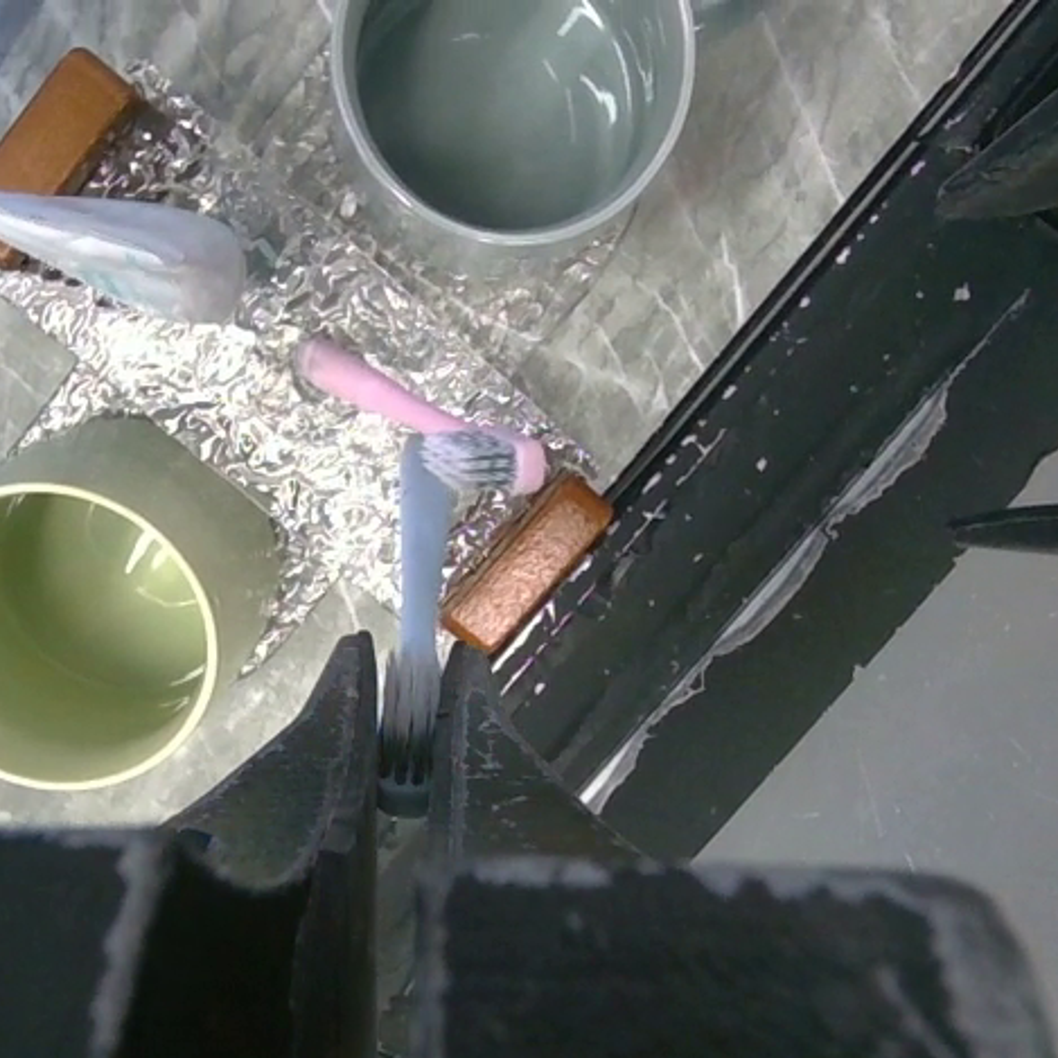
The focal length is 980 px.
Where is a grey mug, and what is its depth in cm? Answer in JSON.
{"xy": [513, 100], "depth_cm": 31.9}
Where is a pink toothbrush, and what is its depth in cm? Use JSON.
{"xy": [339, 373], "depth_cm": 26.5}
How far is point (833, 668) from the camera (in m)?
0.38
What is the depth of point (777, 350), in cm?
35.1
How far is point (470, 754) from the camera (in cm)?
9.6
